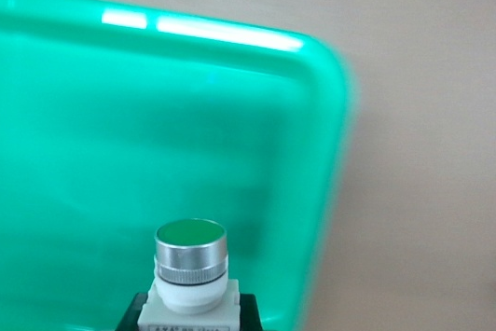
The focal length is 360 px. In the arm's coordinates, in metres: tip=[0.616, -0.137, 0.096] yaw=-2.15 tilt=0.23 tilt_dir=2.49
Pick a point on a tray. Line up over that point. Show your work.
Tray: pixel (55, 136)
Where the gripper would land: (193, 314)
Gap right in the picture ≈ -0.099 m
Gap up in the picture ≈ 0.062 m
Picture right, in the arm's axes = (cos(yaw), sin(yaw)) = (cos(-2.15), sin(-2.15)) = (-0.547, -0.837)
Picture up, in the arm's axes = (-sin(yaw), cos(yaw)) = (0.837, -0.547)
Move = gap right · picture right + gap up · picture up = -0.099 · (-0.547, -0.837) + 0.062 · (0.837, -0.547) = (0.106, 0.049) m
Target = tip + move = (0.616, -0.137) + (0.106, 0.049) = (0.722, -0.088) m
Length of the move = √(0.106² + 0.049²) = 0.117 m
Lined up before moving (within 0.02 m)? 0.117 ≥ 0.02, so no
